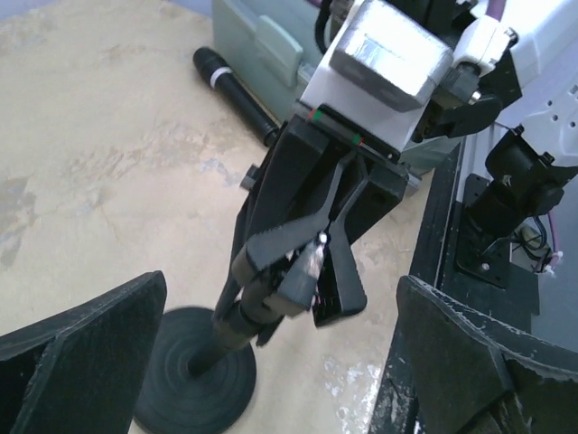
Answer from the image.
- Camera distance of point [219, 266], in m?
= 0.415
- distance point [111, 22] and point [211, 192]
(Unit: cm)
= 41.6
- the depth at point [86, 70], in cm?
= 57.3
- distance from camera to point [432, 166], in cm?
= 58.0
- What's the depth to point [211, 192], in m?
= 0.478
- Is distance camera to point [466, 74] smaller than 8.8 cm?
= no
